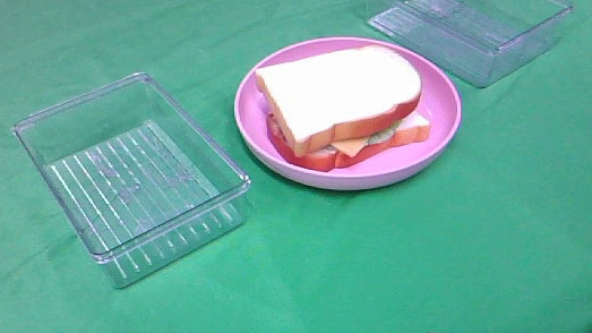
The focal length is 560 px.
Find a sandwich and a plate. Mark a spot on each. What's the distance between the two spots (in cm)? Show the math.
Sandwich: at (343, 104), depth ~ 49.0 cm
Plate: at (393, 164), depth ~ 50.2 cm
Offset across the image ~ 6.9 cm
Depth offset = 50.2 - 49.0 = 1.2 cm
Straight-line distance = sqrt(offset across the image**2 + depth offset**2) = sqrt(6.9**2 + 1.2**2) = 7.0 cm
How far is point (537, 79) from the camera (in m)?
0.585
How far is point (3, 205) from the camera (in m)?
0.497
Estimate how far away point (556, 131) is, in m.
0.532
